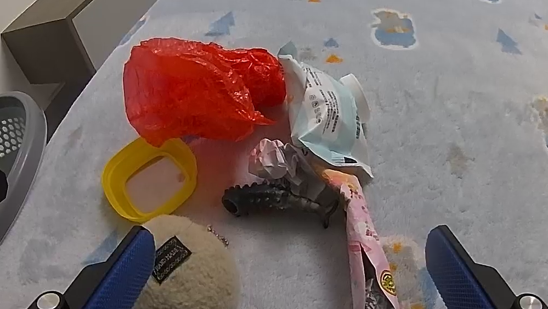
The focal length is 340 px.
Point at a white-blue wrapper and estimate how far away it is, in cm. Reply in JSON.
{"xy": [332, 120], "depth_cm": 20.9}
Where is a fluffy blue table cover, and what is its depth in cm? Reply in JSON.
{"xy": [481, 109], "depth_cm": 26.9}
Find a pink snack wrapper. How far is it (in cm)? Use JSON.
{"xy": [371, 274], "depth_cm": 16.1}
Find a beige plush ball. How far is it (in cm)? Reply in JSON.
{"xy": [186, 284], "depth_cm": 15.3}
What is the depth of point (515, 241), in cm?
19.0
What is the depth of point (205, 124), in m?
0.20
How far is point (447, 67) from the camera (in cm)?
30.9
